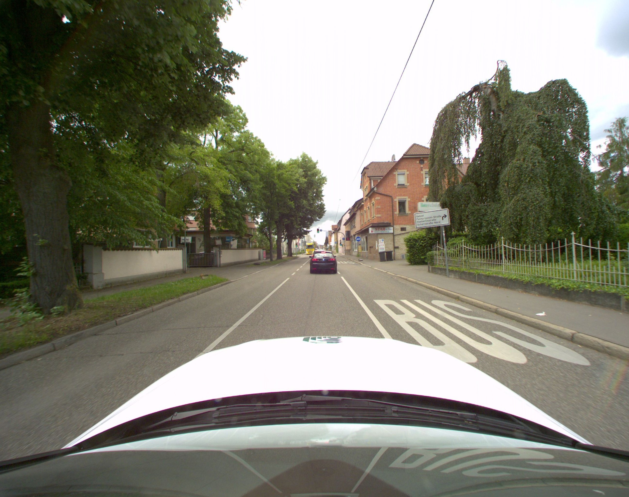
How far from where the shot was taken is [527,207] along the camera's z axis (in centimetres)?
912

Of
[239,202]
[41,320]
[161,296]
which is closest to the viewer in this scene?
[41,320]

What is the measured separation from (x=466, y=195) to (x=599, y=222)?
18.2ft

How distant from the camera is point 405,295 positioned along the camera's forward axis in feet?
25.4

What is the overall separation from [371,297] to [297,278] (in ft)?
19.1

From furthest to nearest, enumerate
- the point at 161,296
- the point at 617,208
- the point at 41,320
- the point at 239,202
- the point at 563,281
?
1. the point at 239,202
2. the point at 617,208
3. the point at 161,296
4. the point at 563,281
5. the point at 41,320

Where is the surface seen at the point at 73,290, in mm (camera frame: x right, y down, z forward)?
(-5586, 977, 5355)

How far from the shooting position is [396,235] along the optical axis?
2517 centimetres

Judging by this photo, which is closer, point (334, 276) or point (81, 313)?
point (81, 313)

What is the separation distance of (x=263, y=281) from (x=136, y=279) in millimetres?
6873

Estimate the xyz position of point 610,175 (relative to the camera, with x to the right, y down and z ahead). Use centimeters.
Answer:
(1111, -269, 895)

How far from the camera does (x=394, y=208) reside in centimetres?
2533

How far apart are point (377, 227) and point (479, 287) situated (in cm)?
1723

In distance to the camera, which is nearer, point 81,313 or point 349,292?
point 81,313

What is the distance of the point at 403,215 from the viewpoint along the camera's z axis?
82.8ft

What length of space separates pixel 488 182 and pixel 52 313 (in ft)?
59.4

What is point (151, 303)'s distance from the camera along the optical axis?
6833mm

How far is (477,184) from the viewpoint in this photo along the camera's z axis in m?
15.3

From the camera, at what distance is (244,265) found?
80.0ft

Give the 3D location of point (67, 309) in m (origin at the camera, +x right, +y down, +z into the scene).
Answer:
(-5.49, 1.35, 5.15)

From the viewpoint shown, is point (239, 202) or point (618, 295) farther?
point (239, 202)

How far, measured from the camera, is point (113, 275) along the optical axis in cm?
1110

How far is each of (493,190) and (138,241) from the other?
1862 cm
